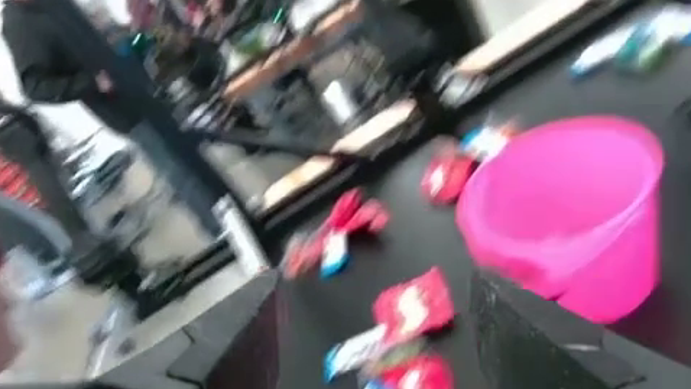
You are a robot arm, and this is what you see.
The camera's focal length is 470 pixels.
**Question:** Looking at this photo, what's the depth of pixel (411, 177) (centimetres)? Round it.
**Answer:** Around 71 cm.

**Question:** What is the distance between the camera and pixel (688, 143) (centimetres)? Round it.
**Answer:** Around 48 cm.

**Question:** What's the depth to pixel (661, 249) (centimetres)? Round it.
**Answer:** Around 41 cm.

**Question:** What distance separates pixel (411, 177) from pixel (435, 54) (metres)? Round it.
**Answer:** Around 0.19 m.

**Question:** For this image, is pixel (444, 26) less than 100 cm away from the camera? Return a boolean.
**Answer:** False

